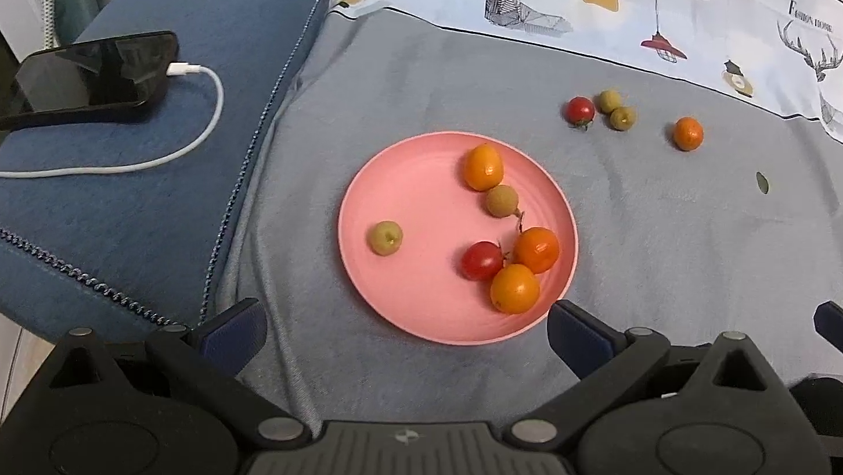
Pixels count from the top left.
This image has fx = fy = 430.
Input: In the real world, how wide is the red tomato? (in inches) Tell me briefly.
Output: roughly 1.4in
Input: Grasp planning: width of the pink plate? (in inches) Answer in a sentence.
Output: My estimate is 7.7in.
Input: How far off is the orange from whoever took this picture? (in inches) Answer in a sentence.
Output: It's roughly 16.2in from the lens.
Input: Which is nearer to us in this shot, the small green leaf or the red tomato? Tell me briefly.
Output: Going with the red tomato.
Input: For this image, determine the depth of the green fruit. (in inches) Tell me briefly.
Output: Approximately 13.4in.
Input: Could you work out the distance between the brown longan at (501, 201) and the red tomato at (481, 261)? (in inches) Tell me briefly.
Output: Straight line: 2.5in.
